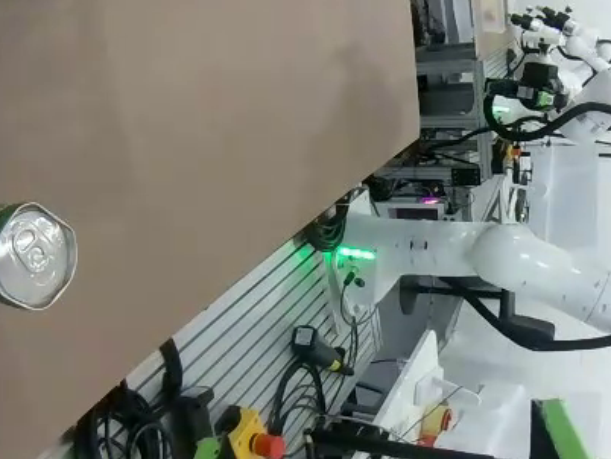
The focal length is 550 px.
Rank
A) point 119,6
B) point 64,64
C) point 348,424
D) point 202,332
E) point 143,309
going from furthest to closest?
point 348,424 > point 202,332 > point 143,309 > point 119,6 > point 64,64

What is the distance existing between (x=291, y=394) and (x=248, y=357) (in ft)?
0.542

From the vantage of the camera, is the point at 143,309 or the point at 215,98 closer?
the point at 143,309

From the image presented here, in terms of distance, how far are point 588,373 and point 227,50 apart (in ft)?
12.030

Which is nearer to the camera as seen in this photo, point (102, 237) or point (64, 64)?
point (64, 64)

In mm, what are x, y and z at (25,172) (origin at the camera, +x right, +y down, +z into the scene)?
(-212, -45, 378)

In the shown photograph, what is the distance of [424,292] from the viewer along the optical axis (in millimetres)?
3897

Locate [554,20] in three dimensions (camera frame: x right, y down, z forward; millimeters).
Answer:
(1165, -1029, 2338)

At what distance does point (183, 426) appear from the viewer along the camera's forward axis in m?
0.708

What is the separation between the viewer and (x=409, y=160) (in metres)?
3.031

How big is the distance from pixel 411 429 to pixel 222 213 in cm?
87.7

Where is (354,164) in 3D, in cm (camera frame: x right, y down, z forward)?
(7.8, -10.3, 87.4)

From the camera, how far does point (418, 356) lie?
1.300 metres

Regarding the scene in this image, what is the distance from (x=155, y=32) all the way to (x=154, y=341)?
0.289m

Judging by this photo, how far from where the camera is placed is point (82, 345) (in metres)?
0.432

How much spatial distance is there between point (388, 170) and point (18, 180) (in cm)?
276.0

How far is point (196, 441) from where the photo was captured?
71.1cm

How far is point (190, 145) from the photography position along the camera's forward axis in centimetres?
54.2

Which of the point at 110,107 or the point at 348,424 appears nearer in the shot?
the point at 110,107

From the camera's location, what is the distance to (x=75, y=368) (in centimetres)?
42.4

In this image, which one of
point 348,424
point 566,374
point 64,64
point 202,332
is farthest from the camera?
point 566,374

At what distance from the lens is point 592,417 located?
127.6 cm

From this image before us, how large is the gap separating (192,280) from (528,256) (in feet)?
2.047
